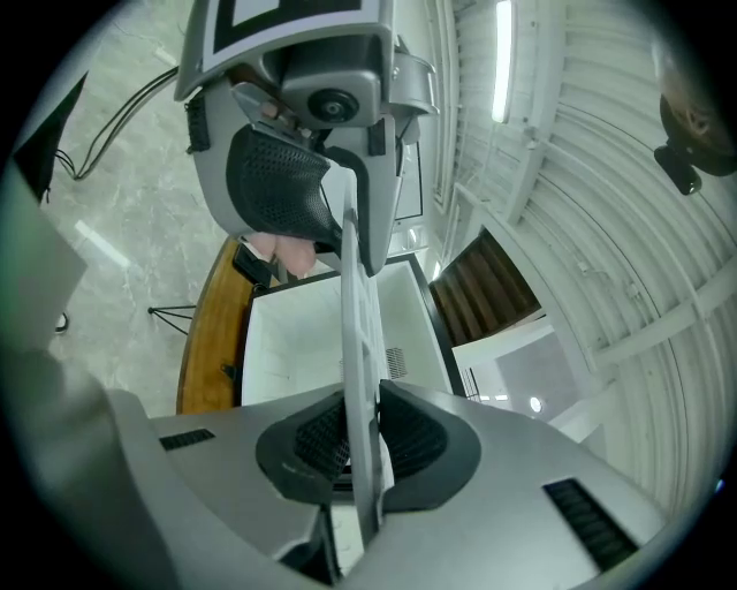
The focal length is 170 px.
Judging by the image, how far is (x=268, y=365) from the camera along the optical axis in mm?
405

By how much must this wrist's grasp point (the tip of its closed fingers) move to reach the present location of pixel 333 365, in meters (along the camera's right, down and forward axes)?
(-0.110, 0.172, 0.401)

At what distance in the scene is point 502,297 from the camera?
1.885 meters

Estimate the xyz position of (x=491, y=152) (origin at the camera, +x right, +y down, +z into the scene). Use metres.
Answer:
(1.513, -1.775, 1.581)

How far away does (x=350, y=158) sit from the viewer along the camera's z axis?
0.087m

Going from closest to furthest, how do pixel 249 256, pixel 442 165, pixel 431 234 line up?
pixel 249 256, pixel 442 165, pixel 431 234

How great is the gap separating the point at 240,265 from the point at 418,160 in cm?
162.2

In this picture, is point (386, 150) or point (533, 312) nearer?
point (386, 150)

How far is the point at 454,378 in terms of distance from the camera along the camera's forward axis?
0.267 m

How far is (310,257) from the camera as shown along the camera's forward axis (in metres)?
0.108

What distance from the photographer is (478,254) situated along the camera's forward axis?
2244 millimetres

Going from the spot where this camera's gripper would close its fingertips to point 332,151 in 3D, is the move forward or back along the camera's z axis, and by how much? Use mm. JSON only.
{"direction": "back", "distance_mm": 23}

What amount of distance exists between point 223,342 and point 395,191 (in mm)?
472

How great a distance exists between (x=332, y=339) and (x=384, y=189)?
0.524 metres

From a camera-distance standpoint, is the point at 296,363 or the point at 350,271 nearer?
the point at 350,271

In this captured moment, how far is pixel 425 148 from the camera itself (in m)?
2.309

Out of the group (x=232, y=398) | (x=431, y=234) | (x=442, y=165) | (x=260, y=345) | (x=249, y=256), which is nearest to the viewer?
(x=232, y=398)

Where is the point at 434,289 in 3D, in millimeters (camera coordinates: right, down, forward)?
(1131, -58, 3003)

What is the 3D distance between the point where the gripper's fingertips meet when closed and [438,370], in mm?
254

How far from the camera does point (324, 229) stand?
10.8cm

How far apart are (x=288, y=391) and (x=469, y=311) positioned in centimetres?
251.5

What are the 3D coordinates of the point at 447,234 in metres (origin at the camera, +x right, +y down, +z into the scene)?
(1.399, -1.078, 2.970)

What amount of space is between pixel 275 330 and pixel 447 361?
45.9 centimetres

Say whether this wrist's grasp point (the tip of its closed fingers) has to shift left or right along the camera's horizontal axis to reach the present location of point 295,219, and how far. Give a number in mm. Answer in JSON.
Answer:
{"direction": "left", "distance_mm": 35}

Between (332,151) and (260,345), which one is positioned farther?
(260,345)

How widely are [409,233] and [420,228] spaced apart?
266mm

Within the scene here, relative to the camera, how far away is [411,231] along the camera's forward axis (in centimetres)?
358.6
